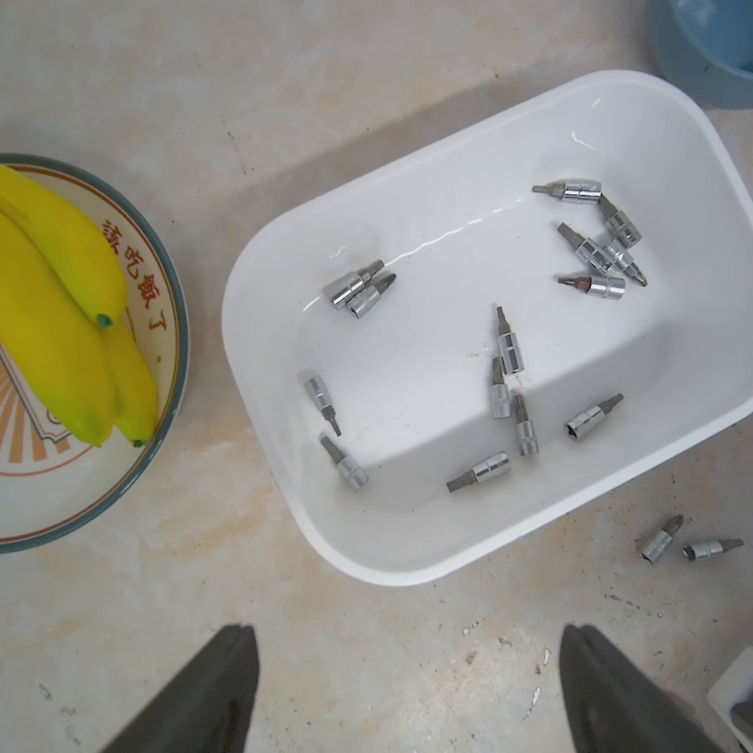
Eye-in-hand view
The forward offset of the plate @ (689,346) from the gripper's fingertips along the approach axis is 0.16 meters.
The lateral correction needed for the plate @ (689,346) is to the right.
